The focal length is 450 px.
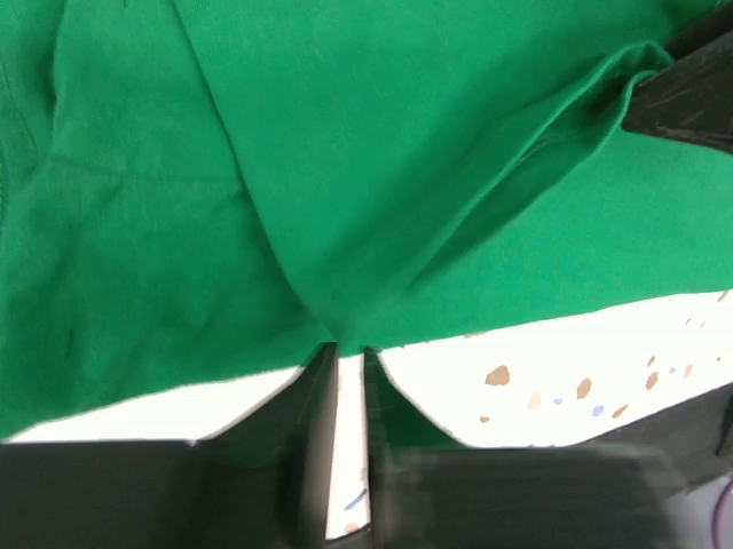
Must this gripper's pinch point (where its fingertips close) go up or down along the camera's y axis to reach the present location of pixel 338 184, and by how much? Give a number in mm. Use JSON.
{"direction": "up", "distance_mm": 54}

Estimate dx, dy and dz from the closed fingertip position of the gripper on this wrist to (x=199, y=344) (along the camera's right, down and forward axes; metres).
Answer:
(-0.051, -0.002, 0.003)

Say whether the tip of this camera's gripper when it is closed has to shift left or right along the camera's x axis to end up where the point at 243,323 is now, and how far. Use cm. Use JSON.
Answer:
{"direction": "left", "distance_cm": 3.7}

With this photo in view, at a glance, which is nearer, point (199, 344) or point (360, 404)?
point (360, 404)

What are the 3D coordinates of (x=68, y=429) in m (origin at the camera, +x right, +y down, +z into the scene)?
(-0.106, 0.052, 0.153)

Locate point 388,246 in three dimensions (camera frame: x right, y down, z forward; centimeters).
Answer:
(0.5, -1.1, 14.8)

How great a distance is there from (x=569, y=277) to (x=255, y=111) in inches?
6.53

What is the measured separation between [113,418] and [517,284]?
174 mm

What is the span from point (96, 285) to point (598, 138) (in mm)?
171

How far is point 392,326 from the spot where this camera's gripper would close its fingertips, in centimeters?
4.0

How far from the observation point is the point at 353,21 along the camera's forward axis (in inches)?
5.02

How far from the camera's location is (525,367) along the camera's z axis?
9.59 inches

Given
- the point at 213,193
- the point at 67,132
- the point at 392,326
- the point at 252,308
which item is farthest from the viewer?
the point at 392,326

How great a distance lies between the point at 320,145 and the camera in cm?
13.6

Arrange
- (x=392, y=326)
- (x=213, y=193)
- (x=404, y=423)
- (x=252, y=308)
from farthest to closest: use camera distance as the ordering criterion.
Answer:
(x=392, y=326) → (x=252, y=308) → (x=213, y=193) → (x=404, y=423)

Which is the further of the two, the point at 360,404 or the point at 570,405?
the point at 570,405

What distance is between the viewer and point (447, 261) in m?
0.166

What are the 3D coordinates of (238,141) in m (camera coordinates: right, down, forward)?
(-0.038, -0.039, 0.126)

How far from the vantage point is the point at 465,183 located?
0.150m

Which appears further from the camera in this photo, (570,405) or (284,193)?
(570,405)

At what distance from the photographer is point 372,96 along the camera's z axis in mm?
137

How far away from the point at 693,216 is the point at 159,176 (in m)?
0.260

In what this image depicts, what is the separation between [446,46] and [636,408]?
0.292 metres

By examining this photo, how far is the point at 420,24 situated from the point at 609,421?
28.9 cm

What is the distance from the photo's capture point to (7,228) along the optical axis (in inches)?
4.25

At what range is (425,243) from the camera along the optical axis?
0.487 feet

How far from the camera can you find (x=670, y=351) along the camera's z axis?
303mm
